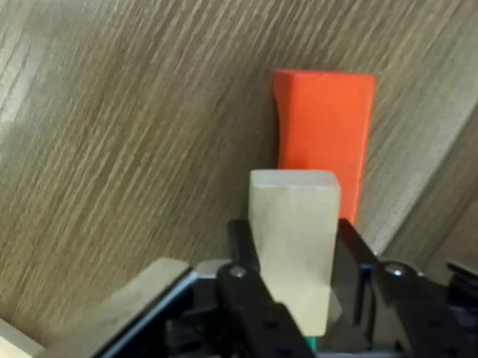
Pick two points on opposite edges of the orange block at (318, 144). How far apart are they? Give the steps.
True size ≈ 3.1 cm
Edge pixels: (279, 140), (365, 149)
Size in the image = √((365 - 279)² + (149 - 140)²) = 86 px
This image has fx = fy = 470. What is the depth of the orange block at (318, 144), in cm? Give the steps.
Distance = focal length · true size / size in the image = 470 · 3.1 / 86 = 16.9 cm
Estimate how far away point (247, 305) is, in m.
0.10
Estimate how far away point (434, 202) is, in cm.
20.9
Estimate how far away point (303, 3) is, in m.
0.18
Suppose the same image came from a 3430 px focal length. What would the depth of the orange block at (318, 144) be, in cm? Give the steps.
Distance = focal length · true size / size in the image = 3430 · 3.1 / 86 = 123.6 cm
